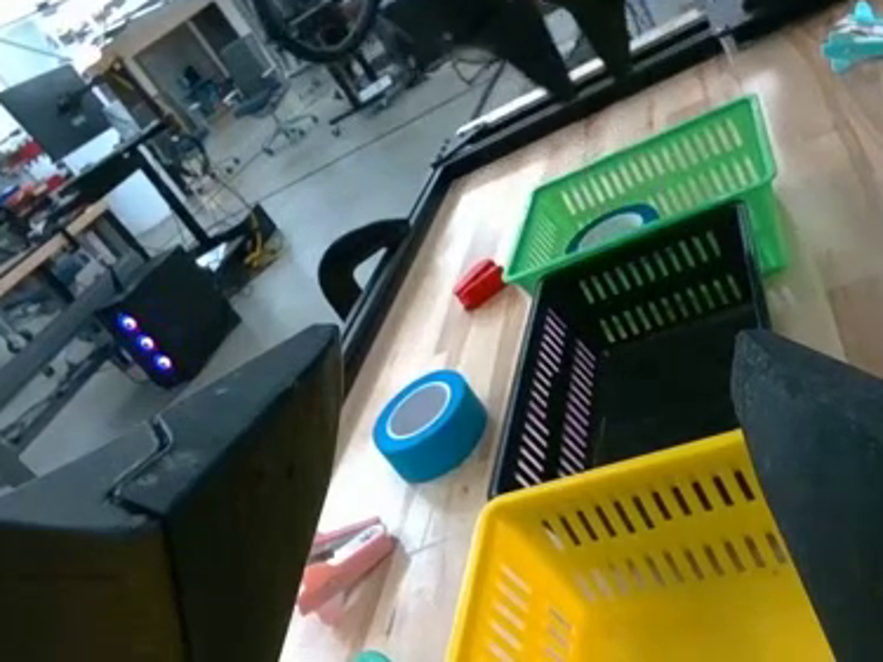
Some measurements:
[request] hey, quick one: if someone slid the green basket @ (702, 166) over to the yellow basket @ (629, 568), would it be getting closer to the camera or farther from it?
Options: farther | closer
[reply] closer
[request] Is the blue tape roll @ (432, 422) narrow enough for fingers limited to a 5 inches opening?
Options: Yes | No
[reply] Yes
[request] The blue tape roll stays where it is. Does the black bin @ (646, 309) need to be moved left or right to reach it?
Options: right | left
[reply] left
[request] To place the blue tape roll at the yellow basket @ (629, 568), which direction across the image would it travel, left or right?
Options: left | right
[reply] right
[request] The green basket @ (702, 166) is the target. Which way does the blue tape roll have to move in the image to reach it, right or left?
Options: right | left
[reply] right
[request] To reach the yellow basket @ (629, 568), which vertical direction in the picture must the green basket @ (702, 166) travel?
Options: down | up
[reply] down
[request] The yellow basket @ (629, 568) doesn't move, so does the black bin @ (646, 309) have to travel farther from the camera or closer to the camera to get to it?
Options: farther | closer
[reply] closer
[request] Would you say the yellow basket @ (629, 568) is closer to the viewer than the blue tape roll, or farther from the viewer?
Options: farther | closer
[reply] closer
